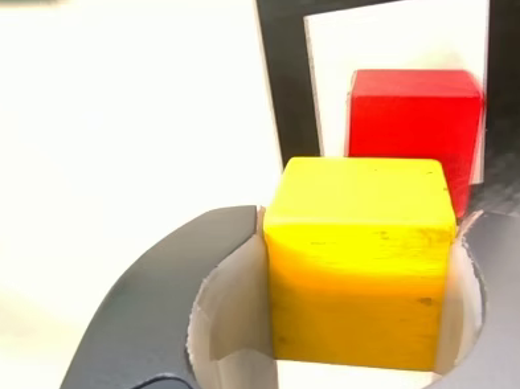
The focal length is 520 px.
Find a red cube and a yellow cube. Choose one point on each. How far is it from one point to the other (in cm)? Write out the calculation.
Red cube: at (406, 113), depth ≈ 16.0 cm
Yellow cube: at (359, 229), depth ≈ 10.0 cm
Gap across the image ≈ 4.7 cm
Depth gap = 16.0 - 10.0 = 6.0 cm
Distance = sqrt(gap across the image^2 + depth gap^2) = sqrt(4.7^2 + 6.0^2) = 7.6 cm
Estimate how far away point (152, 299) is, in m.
0.087
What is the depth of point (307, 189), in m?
0.112
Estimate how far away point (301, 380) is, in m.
0.270
